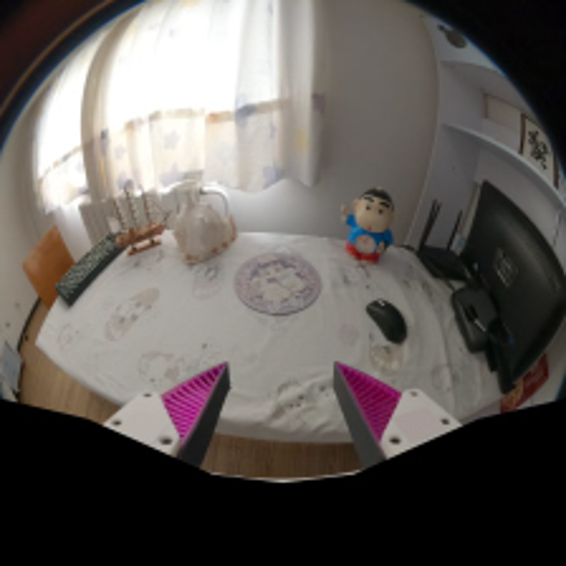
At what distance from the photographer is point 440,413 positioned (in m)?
0.068

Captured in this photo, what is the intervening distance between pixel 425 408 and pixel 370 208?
549 mm

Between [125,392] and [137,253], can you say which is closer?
[125,392]

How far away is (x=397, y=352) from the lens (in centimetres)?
43.1

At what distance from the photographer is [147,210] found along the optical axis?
22.59 inches

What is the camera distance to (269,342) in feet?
1.466

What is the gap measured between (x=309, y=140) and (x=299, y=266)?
1.444 ft

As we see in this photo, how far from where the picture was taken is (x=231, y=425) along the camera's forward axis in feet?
1.082

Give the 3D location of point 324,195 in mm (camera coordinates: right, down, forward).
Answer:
(175, -365, 878)

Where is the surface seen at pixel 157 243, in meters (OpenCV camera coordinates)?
(-0.431, -0.131, 0.665)

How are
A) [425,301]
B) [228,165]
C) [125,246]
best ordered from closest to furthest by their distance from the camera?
1. [425,301]
2. [125,246]
3. [228,165]

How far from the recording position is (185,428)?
7.2 cm

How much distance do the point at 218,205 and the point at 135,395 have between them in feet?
2.667

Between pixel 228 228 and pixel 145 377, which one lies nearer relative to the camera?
pixel 145 377

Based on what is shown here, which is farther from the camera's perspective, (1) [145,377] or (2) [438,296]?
(2) [438,296]

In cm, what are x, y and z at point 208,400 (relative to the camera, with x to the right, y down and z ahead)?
(-3.9, 6.2, 9.9)

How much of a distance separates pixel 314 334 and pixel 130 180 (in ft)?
3.178

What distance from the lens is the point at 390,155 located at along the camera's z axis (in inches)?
27.62

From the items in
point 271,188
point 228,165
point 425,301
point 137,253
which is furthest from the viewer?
point 271,188

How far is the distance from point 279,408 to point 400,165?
931 millimetres

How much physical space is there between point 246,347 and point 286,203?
68.8cm

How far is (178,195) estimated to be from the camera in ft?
2.641

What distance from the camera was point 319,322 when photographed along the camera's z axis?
1.608ft
